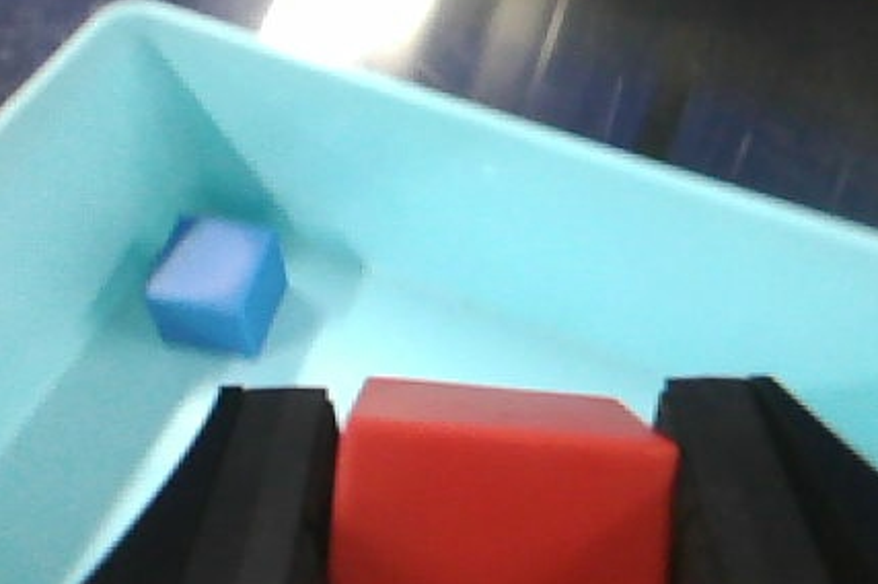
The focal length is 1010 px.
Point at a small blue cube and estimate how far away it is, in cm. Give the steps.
Pixel: (214, 290)
Edge pixels: (153, 272), (282, 296)
Apparent span = √((282 - 153)² + (296 - 272)²) = 131 px
Physical span ≈ 4.7 cm
Depth = focal length · physical span / apparent span = 1010 · 4.7 / 131 = 36.2 cm
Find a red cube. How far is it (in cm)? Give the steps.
Pixel: (502, 517)
Edge pixels: (331, 537), (668, 563)
Apparent span = √((668 - 331)² + (563 - 537)²) = 338 px
Physical span ≈ 3.3 cm
Depth = focal length · physical span / apparent span = 1010 · 3.3 / 338 = 9.9 cm
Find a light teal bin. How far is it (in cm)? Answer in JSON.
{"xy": [471, 243], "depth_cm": 34.7}
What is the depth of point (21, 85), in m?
0.448
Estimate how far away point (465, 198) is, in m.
0.330
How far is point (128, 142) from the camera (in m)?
0.342
